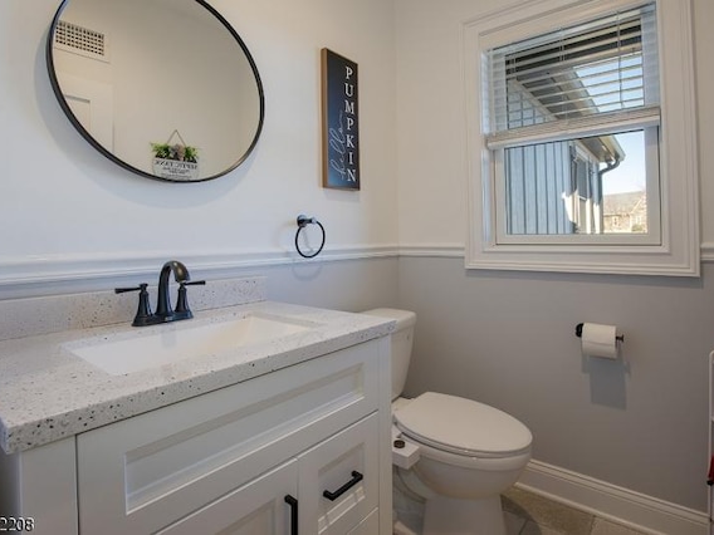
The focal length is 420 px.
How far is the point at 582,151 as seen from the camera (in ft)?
5.72

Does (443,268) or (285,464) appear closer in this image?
(285,464)

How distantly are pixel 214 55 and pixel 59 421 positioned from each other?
3.92 ft

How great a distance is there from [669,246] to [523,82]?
3.04ft

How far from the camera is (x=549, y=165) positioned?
5.99 ft

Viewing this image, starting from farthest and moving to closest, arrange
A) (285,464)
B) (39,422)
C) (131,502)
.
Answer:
(285,464) > (131,502) > (39,422)

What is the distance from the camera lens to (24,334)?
957 mm

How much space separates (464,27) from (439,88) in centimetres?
28

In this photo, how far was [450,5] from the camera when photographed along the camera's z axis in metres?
1.94

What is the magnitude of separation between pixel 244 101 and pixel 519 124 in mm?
1192

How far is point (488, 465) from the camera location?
49.9 inches

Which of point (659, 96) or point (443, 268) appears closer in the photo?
point (659, 96)

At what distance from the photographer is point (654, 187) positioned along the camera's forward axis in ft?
5.13

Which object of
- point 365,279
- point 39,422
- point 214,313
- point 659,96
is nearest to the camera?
point 39,422

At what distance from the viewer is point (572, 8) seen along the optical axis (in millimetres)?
1639

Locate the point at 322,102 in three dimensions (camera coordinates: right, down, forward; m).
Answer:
(-0.14, -0.67, 1.70)

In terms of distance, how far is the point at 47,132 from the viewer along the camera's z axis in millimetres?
1012

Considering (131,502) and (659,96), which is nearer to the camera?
(131,502)

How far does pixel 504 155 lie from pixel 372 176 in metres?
0.62

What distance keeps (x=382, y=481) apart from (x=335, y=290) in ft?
2.78

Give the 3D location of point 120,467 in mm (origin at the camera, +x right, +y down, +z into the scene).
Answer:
(-328, 278, 589)

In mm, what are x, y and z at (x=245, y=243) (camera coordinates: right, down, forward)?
(-379, -84, 1437)

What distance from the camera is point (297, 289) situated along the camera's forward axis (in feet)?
5.29
